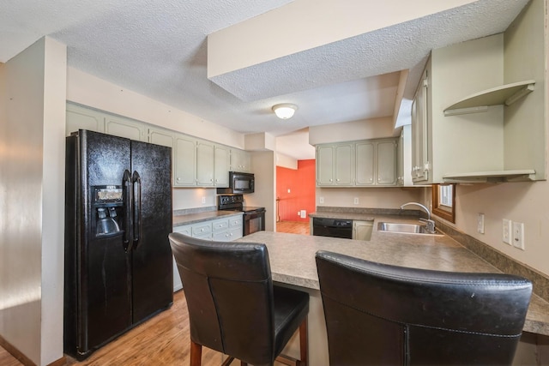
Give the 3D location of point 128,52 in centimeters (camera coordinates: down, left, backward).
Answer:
(-111, 124, -186)

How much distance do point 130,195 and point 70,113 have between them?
0.97 meters

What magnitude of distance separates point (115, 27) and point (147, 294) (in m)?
2.30

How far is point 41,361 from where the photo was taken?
1.59 meters

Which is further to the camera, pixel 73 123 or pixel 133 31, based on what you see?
pixel 73 123

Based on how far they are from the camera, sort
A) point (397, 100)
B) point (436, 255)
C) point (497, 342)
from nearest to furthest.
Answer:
point (497, 342) → point (436, 255) → point (397, 100)

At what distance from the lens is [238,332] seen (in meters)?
1.00

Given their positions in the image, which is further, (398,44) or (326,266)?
(398,44)

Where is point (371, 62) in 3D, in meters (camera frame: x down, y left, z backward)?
(-0.78, -0.62, -1.42)

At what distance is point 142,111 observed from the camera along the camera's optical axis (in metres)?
2.71

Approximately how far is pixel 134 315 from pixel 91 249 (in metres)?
0.78

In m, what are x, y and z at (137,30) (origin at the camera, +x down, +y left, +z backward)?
(-1.11, 1.00, -1.59)

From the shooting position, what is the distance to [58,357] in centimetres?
167

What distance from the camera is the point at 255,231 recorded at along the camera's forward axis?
439cm

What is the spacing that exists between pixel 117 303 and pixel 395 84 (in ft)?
11.2

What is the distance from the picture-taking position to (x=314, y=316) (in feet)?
4.66

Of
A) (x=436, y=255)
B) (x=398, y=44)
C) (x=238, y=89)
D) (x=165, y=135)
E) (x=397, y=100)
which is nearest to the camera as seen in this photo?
(x=398, y=44)

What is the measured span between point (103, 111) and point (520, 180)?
3277mm

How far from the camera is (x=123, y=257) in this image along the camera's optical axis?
77.5 inches

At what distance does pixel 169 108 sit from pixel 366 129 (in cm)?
302

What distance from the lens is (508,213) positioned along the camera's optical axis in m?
1.13

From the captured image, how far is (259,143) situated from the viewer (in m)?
4.51
